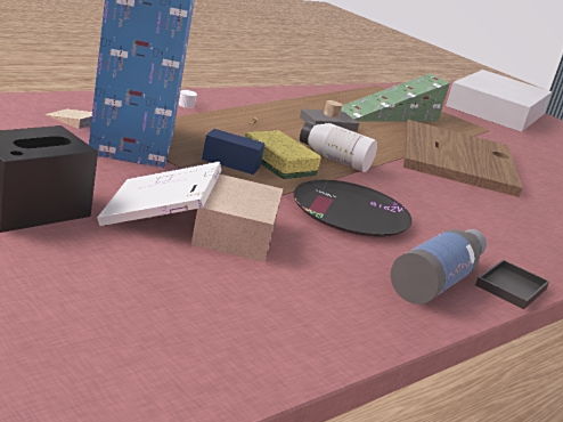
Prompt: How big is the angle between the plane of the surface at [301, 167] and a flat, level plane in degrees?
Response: 88

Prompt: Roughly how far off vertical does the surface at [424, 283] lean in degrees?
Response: 0

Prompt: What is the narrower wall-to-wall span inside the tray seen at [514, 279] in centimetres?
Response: 5

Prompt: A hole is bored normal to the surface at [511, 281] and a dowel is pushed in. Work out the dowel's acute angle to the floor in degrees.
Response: 90

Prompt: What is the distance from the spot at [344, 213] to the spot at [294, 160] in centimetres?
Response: 10

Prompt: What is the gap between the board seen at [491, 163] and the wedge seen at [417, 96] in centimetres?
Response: 3

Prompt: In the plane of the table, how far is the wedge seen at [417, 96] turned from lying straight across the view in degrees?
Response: 33

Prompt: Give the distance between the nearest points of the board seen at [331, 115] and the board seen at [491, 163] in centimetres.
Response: 7

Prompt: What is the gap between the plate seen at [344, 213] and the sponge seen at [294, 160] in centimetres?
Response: 3

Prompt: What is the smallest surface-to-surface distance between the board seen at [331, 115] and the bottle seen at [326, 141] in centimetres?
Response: 8

